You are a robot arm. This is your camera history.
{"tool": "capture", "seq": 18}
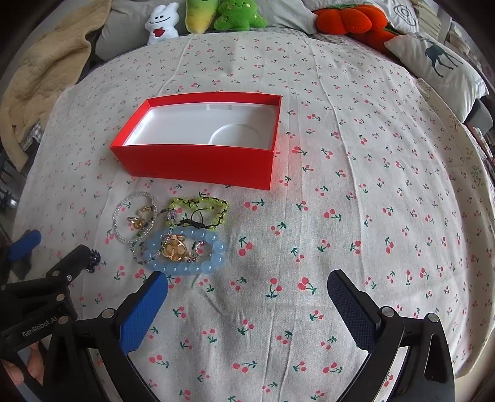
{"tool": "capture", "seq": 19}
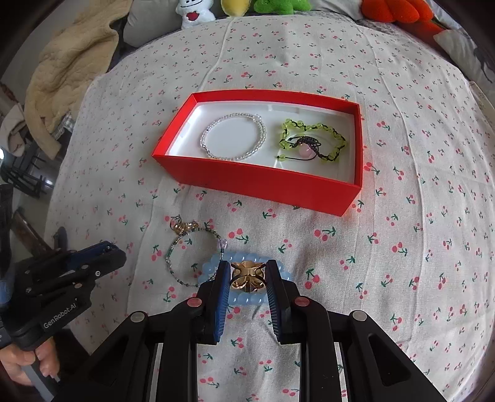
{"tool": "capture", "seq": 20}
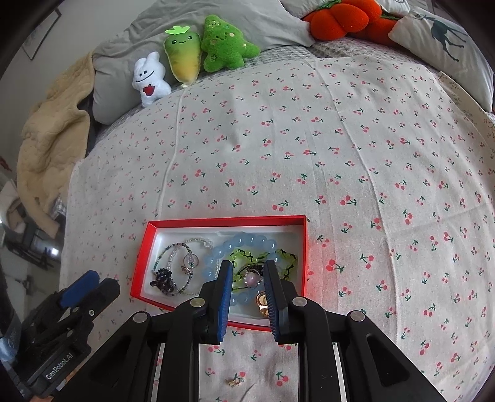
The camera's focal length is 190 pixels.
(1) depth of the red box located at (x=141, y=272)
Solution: Approximately 18.4 cm.
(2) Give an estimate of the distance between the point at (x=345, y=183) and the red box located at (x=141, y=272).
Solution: Approximately 25.3 cm.
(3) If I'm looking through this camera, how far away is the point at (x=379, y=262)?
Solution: Approximately 15.3 cm.
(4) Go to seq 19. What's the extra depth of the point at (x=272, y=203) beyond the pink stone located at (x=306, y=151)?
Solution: Approximately 3.2 cm.
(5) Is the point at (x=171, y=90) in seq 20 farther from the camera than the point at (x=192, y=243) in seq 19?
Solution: Yes.
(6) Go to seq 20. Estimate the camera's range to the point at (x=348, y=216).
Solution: Approximately 18.4 cm.
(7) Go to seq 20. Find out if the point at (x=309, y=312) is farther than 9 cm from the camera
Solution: No.
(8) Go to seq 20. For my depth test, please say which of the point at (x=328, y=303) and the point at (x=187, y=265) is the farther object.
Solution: The point at (x=187, y=265).
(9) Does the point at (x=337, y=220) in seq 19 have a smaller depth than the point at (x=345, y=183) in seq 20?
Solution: Yes.
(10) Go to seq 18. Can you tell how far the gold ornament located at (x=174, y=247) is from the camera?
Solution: Approximately 16.8 cm.
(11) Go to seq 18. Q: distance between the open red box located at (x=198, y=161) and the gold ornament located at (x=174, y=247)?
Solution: Approximately 8.2 cm.
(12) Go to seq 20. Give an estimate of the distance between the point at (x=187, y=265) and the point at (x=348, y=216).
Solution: Approximately 17.5 cm.
